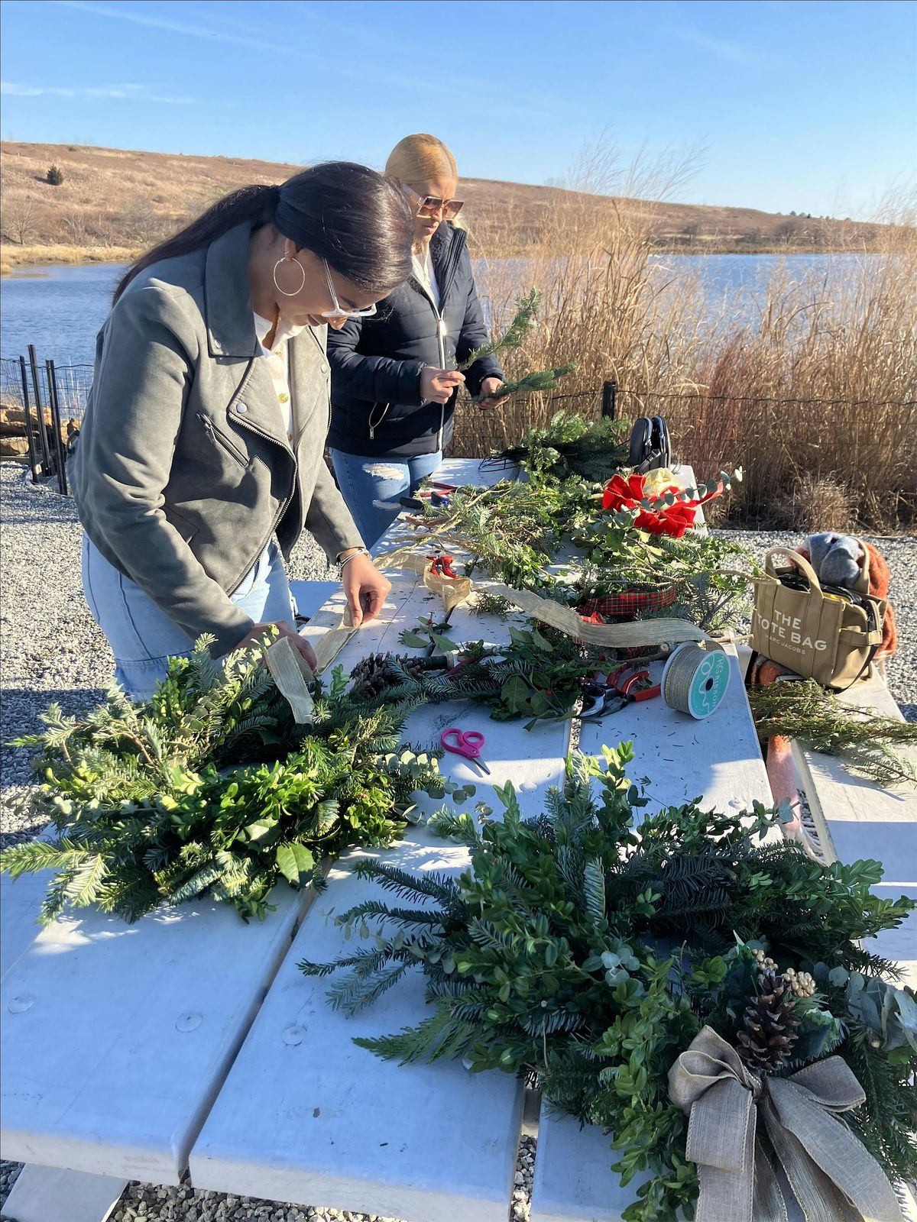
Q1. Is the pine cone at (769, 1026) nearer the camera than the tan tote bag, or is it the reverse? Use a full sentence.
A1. Of the pine cone at (769, 1026) and the tan tote bag, the shallower in depth is the pine cone.

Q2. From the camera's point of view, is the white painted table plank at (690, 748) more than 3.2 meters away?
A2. No.

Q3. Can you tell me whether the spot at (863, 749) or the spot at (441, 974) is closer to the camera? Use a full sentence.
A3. Comparing the spot at (863, 749) with the spot at (441, 974), the nearer to the camera is the spot at (441, 974).

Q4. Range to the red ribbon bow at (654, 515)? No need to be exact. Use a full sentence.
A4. The camera depth at the red ribbon bow at (654, 515) is 2.1 meters.

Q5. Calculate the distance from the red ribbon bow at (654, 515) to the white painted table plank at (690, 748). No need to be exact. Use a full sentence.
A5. Taking depth into account, the red ribbon bow at (654, 515) and the white painted table plank at (690, 748) are 0.6 meters apart.

